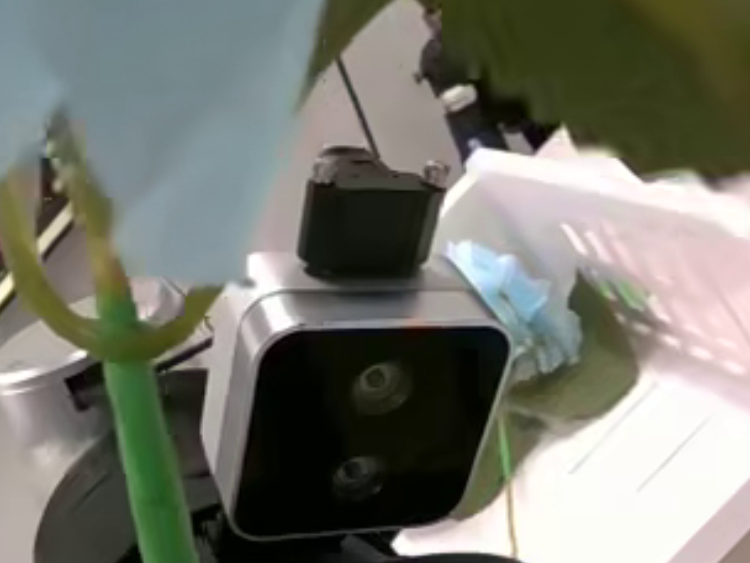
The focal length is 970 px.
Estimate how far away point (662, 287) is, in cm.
52.3
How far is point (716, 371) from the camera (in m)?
0.52
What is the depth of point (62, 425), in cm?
29.1
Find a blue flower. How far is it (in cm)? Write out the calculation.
Location: (519, 285)
Edge pixels: (492, 250), (557, 372)
Size in pixels = √((557 − 492)² + (372 − 250)²) = 138 px
Actual size ≈ 8.9 cm
Depth = focal length × actual size / size in pixels = 970 × 8.9 / 138 = 62.6 cm
